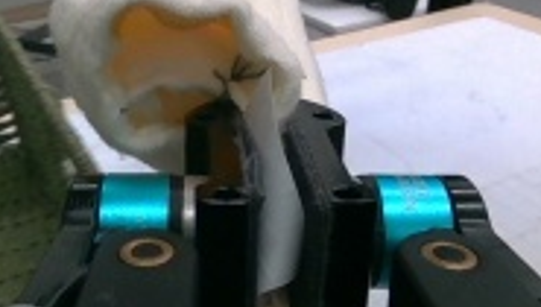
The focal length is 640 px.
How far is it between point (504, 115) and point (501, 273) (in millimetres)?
536

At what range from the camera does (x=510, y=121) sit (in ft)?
1.85

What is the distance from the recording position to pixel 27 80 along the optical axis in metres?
0.34

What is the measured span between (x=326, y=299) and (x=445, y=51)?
65.8cm

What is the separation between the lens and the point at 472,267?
0.239 ft

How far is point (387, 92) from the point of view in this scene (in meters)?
0.61

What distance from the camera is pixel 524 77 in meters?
0.65

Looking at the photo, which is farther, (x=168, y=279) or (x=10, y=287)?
(x=10, y=287)

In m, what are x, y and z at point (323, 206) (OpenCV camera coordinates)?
(0.007, 0.007, 0.084)

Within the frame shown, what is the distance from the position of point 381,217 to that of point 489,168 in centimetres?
43.9

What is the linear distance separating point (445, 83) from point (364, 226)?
57.3 centimetres

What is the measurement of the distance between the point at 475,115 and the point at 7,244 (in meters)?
0.40

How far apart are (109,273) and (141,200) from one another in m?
0.02

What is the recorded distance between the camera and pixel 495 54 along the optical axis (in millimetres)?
696

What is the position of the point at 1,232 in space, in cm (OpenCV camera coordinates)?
(-17.2, 5.1, 39.1)

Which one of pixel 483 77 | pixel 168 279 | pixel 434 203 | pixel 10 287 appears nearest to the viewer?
pixel 168 279

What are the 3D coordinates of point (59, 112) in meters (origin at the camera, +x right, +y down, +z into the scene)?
(-0.105, -0.020, 0.305)

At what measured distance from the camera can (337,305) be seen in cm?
8.5

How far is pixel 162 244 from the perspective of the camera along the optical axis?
71mm

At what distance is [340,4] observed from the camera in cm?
273.8

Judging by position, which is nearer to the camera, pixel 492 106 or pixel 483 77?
pixel 492 106

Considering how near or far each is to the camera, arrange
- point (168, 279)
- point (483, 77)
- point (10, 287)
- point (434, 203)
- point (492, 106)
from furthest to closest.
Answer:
point (483, 77)
point (492, 106)
point (10, 287)
point (434, 203)
point (168, 279)
